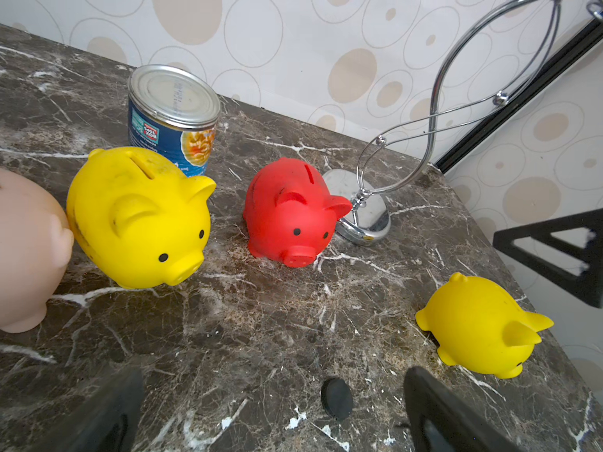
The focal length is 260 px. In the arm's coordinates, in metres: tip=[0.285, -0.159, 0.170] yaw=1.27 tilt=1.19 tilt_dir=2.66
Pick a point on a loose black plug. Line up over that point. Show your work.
Loose black plug: pixel (336, 399)
Where the gripper would land: (187, 424)
Gap right in the image ≈ 0.142 m
Gap up in the image ≈ 0.024 m
Image right, in the arm's axes = (cos(yaw), sin(yaw)) = (cos(1.27), sin(1.27)) = (0.296, 0.955)
Image up, in the arm's axes = (-sin(yaw), cos(yaw)) = (-0.955, 0.296)
Move = gap right × image right + gap up × image up = 0.142 × (0.296, 0.955) + 0.024 × (-0.955, 0.296) = (0.019, 0.143) m
Target = tip + move = (0.285, -0.159) + (0.019, 0.143) = (0.304, -0.016) m
Distance to move = √(0.019² + 0.143²) = 0.144 m
Lined up already (within 0.02 m)? 0.144 ≥ 0.02, so no
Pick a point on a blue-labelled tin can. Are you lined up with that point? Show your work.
Blue-labelled tin can: pixel (174, 118)
Where the gripper would land: (187, 424)
Gap right in the image ≈ -0.072 m
Gap up in the image ≈ 0.198 m
Image right, in the arm's axes = (cos(yaw), sin(yaw)) = (cos(1.27), sin(1.27)) = (0.296, 0.955)
Image up, in the arm's axes = (-sin(yaw), cos(yaw)) = (-0.955, 0.296)
Move = gap right × image right + gap up × image up = -0.072 × (0.296, 0.955) + 0.198 × (-0.955, 0.296) = (-0.210, -0.010) m
Target = tip + move = (0.285, -0.159) + (-0.210, -0.010) = (0.075, -0.169) m
Distance to move = √((-0.210)² + (-0.010)²) = 0.210 m
Lined up (within 0.02 m)? 0.210 ≥ 0.02, so no
